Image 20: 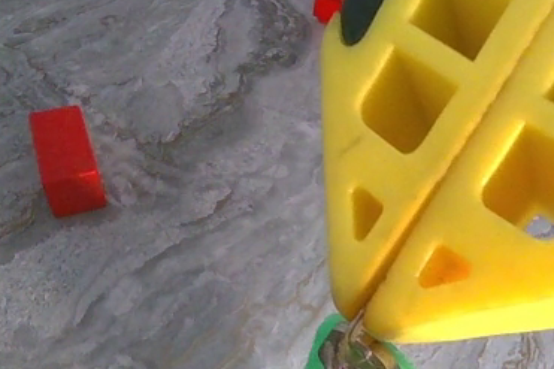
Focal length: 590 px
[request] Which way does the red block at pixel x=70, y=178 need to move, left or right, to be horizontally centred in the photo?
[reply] right
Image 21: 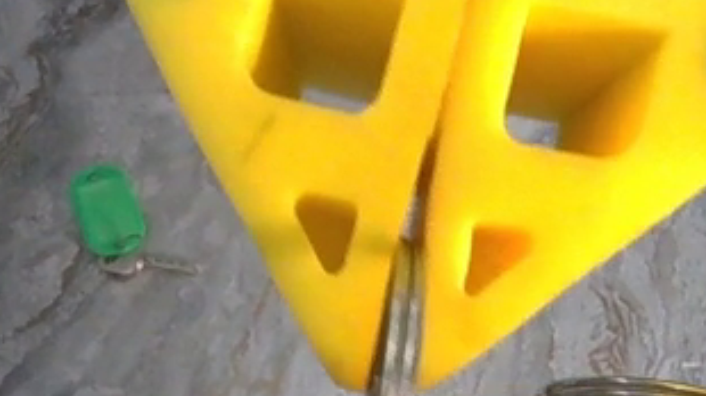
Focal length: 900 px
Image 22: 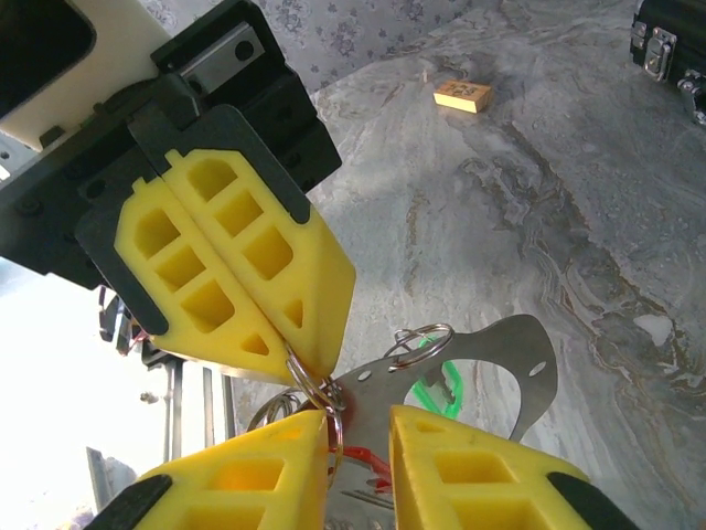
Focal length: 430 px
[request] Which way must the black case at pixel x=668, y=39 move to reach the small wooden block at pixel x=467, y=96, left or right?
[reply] left
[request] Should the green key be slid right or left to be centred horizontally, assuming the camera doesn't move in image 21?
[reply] right
